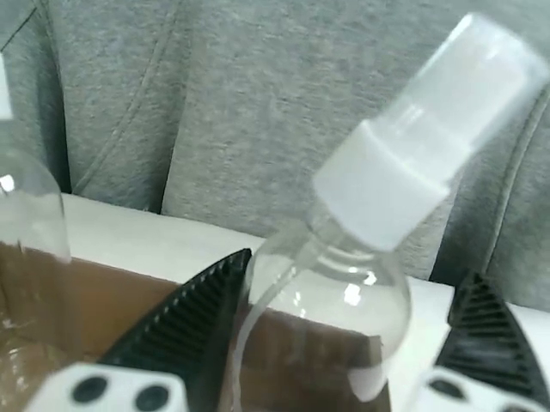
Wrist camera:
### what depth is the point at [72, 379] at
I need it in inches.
2.8in

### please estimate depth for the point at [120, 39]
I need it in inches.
9.6in

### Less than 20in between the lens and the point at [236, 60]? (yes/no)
yes

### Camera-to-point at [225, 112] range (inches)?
9.1in

